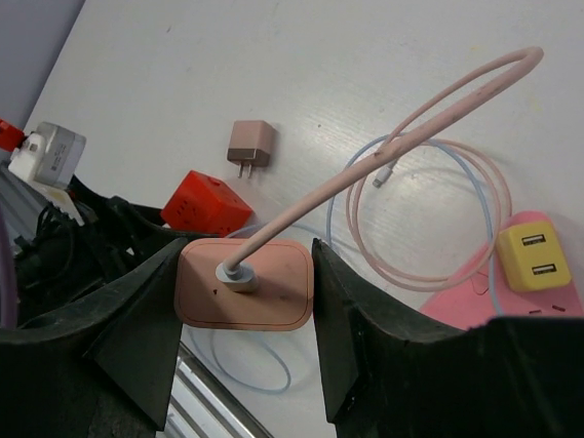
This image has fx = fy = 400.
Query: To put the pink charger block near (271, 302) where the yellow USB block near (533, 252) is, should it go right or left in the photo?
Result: Right.
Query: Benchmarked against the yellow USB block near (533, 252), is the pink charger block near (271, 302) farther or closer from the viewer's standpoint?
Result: Closer.
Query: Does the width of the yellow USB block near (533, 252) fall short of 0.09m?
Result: Yes.
